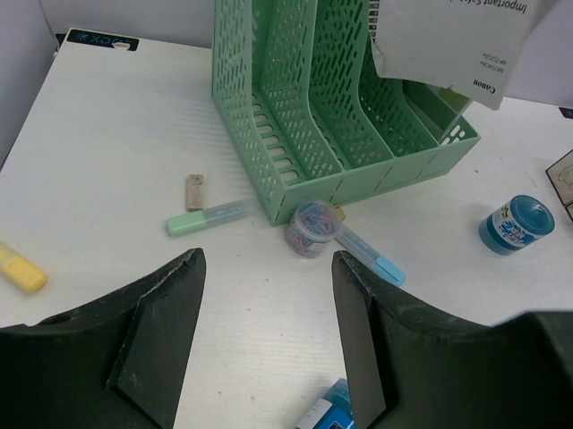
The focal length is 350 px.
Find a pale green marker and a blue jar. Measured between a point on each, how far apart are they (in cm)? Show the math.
Pale green marker: pixel (192, 222), depth ≈ 43.6 cm
Blue jar: pixel (524, 221), depth ≈ 47.1 cm
Difference across the image ≈ 44.0 cm
Depth difference = 47.1 - 43.6 = 3.5 cm
Straight-line distance = √(difference across the image² + depth difference²) = √(44.0² + 3.5²) = 44.1 cm
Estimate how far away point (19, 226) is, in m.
0.408
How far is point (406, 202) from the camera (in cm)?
53.8
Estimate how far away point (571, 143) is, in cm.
69.7
